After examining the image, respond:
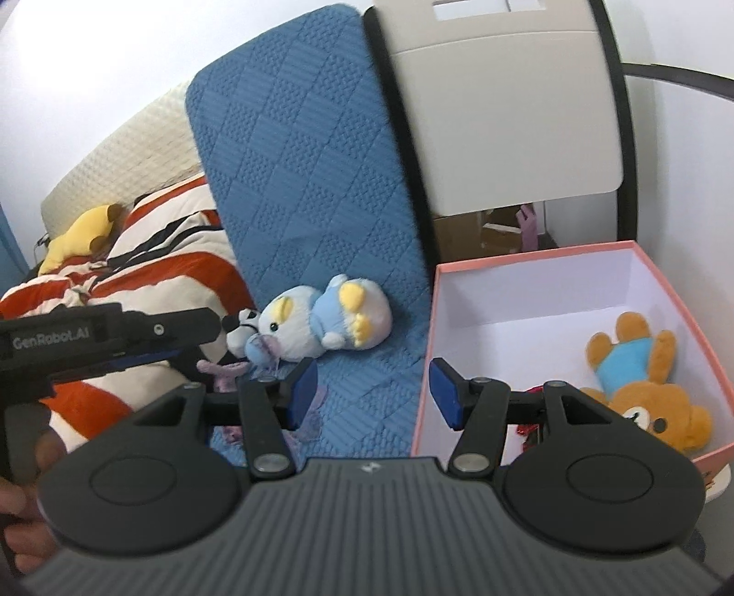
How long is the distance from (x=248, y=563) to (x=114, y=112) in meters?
1.672

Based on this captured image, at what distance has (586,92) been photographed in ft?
1.062

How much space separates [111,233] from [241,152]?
3.560ft

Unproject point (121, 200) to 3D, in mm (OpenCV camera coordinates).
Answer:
(-1089, -387, 1153)

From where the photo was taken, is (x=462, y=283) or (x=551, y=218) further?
(x=551, y=218)

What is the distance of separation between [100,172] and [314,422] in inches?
58.38

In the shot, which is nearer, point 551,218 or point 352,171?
point 352,171

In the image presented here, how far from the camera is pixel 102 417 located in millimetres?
346

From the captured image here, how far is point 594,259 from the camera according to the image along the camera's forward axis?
404mm

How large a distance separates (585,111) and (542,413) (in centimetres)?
44.4

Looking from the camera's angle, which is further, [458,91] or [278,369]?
[278,369]

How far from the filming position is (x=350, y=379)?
500 millimetres

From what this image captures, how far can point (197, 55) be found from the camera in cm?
90.9

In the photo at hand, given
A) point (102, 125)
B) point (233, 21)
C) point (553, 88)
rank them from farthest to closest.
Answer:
point (102, 125) → point (233, 21) → point (553, 88)

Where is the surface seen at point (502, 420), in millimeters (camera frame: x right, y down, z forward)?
(31, 31, 72)

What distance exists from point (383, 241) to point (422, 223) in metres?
0.076

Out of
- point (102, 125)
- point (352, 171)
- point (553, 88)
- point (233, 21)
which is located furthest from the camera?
point (102, 125)

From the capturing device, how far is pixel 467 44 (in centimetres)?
33.0

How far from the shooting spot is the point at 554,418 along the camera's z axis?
0.070 m

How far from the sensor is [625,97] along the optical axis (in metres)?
0.308

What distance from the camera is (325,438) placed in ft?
1.386

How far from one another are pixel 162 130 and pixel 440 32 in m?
1.127

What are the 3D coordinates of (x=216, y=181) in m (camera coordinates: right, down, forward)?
(-0.273, -0.191, 0.535)
